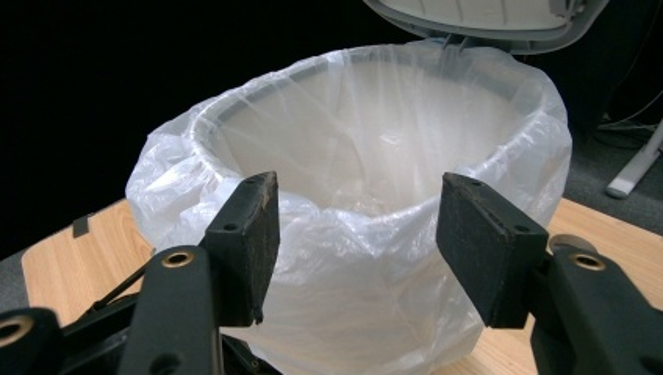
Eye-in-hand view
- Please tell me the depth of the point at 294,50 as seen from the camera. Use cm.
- Approx. 132.5 cm.
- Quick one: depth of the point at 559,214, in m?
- Approx. 0.442 m.
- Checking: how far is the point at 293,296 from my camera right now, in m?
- Approx. 0.125 m.
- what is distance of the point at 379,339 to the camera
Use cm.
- Approx. 14.9 cm.
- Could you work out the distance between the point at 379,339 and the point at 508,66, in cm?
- Approx. 19.4 cm.
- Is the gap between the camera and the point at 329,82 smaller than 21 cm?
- No.
